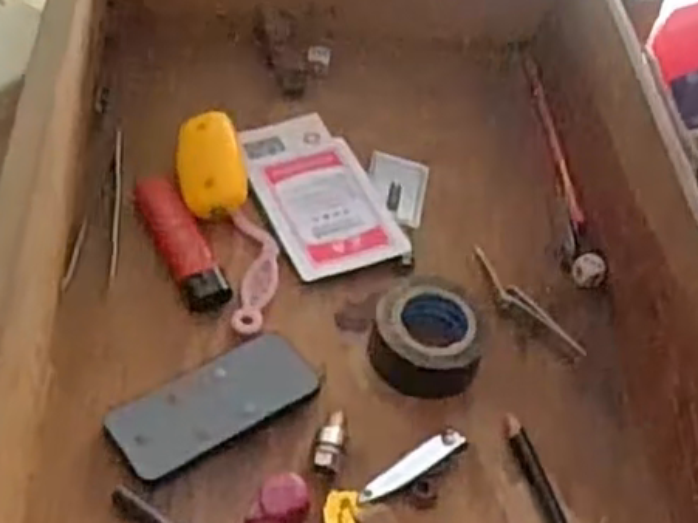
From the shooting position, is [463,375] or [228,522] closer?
[228,522]

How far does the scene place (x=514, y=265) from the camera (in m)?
0.504

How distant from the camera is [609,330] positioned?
477 millimetres

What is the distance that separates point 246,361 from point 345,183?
0.122 metres

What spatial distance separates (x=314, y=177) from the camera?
0.514 m

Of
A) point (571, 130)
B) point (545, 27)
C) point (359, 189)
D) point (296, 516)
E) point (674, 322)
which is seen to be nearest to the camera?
point (296, 516)

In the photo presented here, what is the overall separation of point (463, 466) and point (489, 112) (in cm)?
24.4

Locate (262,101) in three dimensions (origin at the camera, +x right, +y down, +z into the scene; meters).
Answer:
(-0.049, -0.090, 0.558)

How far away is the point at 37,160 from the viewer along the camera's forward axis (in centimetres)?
38.1

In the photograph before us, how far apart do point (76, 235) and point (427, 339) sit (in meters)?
0.174

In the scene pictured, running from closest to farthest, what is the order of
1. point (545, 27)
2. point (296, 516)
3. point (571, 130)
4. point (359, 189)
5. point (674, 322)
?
point (296, 516)
point (674, 322)
point (359, 189)
point (571, 130)
point (545, 27)

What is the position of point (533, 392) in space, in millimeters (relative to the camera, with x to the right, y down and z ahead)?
(85, 61, 453)

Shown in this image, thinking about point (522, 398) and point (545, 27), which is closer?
point (522, 398)

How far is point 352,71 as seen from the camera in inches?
22.94

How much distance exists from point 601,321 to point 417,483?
13.9cm

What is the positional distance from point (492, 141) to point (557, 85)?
0.223ft

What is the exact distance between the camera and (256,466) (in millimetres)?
403

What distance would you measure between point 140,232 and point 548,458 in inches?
8.64

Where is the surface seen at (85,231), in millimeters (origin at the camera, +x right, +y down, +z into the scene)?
(-125, -14, 474)

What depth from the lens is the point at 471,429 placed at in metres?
0.428

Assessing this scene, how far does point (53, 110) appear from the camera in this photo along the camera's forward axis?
0.405 metres

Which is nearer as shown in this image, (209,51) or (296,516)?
(296,516)

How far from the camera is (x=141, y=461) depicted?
391 mm
